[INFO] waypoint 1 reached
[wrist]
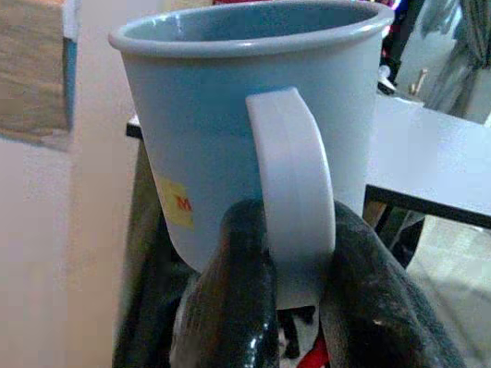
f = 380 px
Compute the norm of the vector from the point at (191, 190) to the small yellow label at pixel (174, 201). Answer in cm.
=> 1.2
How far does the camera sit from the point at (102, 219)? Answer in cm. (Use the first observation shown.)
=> 60.0
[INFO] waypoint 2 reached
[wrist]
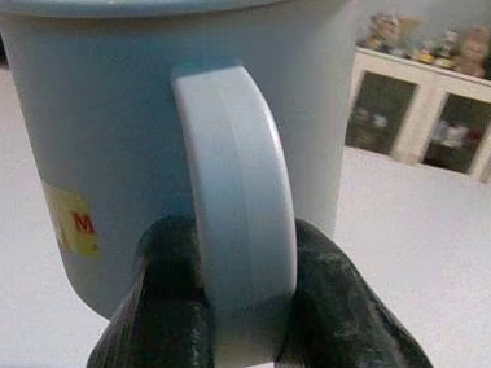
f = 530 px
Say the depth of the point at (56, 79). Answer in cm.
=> 9.8
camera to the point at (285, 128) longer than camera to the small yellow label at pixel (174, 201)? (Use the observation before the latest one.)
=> no
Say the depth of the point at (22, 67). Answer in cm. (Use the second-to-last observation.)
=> 49.0
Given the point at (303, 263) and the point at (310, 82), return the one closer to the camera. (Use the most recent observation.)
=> point at (303, 263)
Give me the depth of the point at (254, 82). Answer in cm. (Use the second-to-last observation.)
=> 8.4
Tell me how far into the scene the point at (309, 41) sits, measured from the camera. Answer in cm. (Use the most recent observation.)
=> 9.7
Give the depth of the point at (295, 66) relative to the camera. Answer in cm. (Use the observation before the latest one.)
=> 8.3
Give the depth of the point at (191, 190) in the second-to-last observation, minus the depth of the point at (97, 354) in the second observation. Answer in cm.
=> 4.9
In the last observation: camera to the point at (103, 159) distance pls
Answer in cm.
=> 10.3
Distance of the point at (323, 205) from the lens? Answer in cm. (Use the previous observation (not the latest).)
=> 6.8
